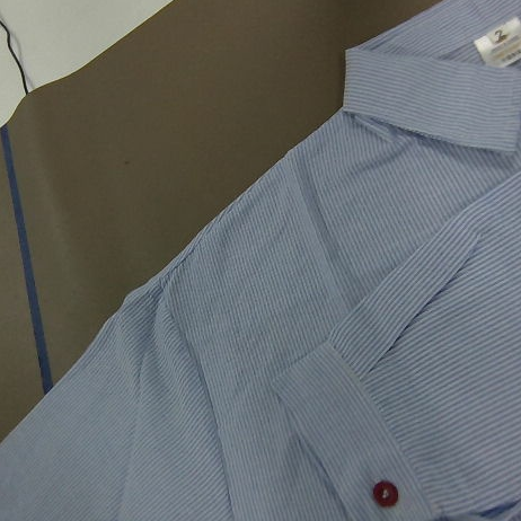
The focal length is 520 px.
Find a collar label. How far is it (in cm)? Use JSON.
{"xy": [502, 46], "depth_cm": 30.7}
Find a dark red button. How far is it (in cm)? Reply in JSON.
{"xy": [385, 489], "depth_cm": 27.7}
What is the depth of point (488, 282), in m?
0.281
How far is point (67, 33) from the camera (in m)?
0.656
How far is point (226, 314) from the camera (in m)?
0.351
